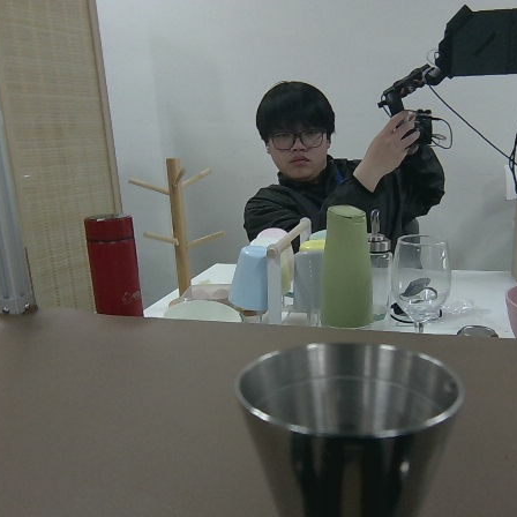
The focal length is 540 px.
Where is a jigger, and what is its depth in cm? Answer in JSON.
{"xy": [352, 478], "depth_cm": 15.9}
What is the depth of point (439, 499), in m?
0.343
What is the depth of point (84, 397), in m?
0.486
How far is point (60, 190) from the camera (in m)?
1.615
